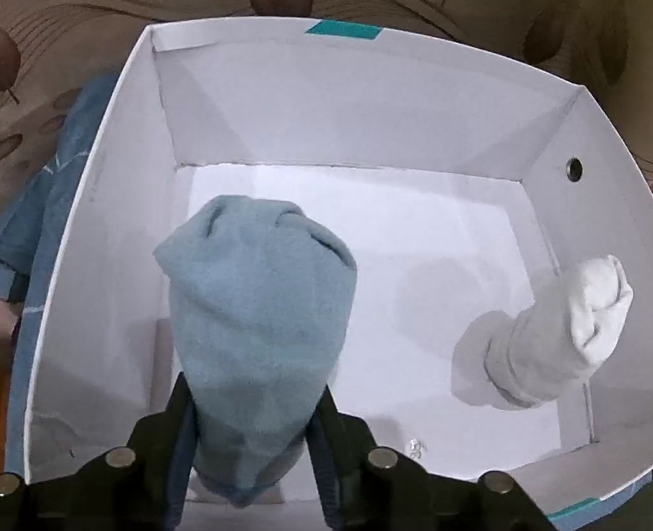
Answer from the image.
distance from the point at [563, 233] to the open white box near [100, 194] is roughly 30.3 cm
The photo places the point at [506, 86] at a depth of 22.3 cm.
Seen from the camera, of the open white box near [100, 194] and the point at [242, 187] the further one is the point at [242, 187].
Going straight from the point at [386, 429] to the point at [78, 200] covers 18.5 cm.
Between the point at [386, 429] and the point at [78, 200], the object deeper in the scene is the point at [386, 429].
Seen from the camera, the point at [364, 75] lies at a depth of 21.3 cm.
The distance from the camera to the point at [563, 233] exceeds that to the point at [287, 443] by 16.4 cm.
